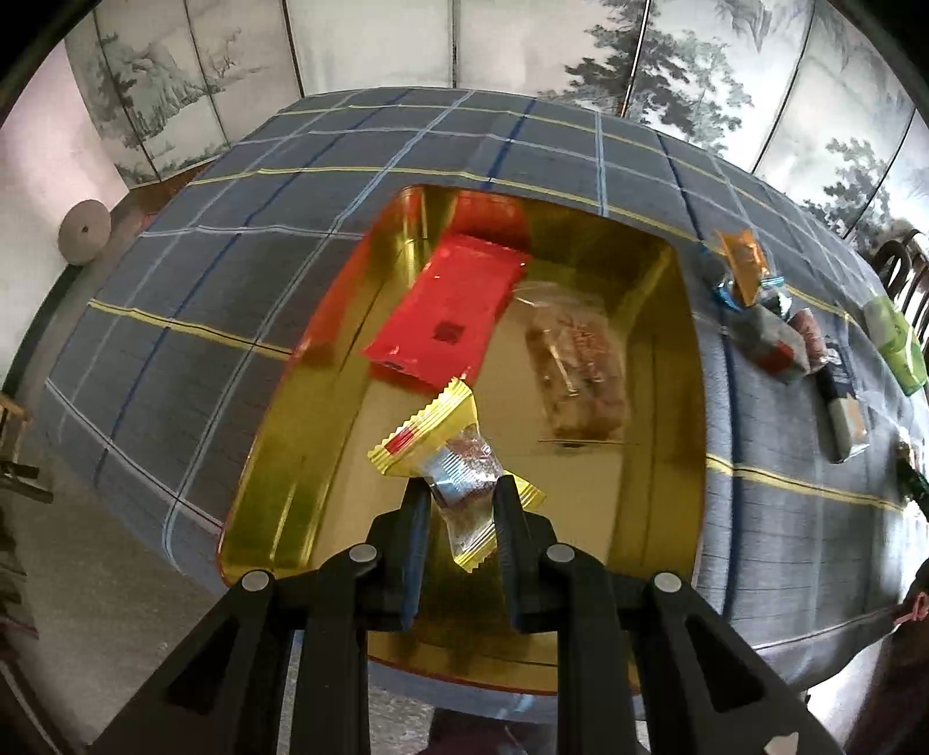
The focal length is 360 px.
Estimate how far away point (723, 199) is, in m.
0.313
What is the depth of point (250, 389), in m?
0.186
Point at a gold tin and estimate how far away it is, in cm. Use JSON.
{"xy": [324, 372], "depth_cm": 16.7}
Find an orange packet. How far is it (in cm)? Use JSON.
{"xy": [744, 264], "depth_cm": 21.3}
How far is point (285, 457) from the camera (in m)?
0.144
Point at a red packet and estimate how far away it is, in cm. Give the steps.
Location: (450, 317)
Opposite edges: (409, 290), (494, 329)
Span in pixels = √((494 - 409)² + (329 - 290)²) = 94 px
True span ≈ 5.3 cm
Depth = focal length · true span / span in pixels = 360 · 5.3 / 94 = 20.3 cm
